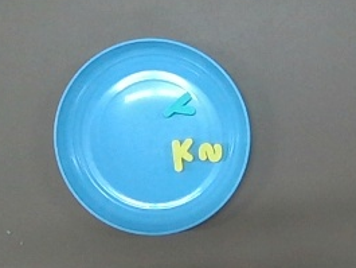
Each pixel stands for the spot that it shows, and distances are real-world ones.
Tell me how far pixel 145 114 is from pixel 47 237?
16.9 centimetres

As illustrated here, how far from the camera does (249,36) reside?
1.758 ft

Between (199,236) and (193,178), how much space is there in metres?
0.06

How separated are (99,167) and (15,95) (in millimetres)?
119

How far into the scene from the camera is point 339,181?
1.754 ft

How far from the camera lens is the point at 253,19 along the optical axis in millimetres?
535

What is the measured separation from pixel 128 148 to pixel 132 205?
59 millimetres

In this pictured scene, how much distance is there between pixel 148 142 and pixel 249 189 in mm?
116

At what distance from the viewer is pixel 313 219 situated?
21.20 inches

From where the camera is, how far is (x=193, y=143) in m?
0.54

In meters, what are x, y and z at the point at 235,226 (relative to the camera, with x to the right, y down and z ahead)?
(0.061, 0.098, 0.545)

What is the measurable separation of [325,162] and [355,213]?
2.44 inches

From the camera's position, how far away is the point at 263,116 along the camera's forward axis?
1.766ft

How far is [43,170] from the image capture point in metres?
0.56

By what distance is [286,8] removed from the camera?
1.743ft

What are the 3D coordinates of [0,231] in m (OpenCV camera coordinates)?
(-0.190, 0.104, 0.565)

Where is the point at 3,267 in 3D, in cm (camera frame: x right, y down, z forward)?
(-18.8, 14.4, 56.7)

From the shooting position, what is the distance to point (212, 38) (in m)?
0.54
